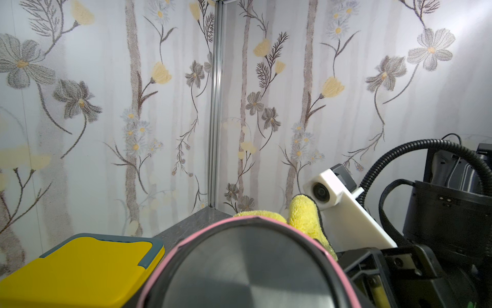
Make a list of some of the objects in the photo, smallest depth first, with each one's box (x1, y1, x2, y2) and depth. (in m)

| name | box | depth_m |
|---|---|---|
| yellow cloth | [234, 195, 338, 261] | 0.129 |
| yellow plastic box | [0, 233, 165, 308] | 0.304 |

